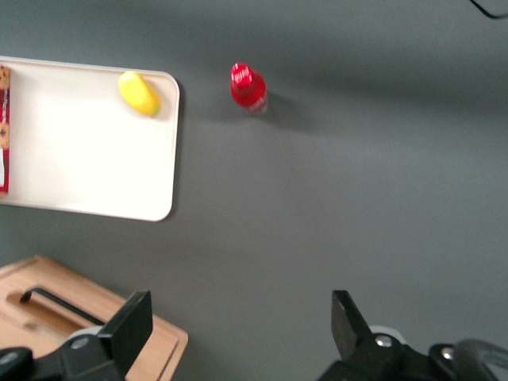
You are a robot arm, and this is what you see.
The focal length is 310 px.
In the wrist view, the vertical jog that puts the tool tip in line with the bottle is 152 millimeters up.
Along where the gripper points, the separation between its tips and the bottle is 250 millimeters.
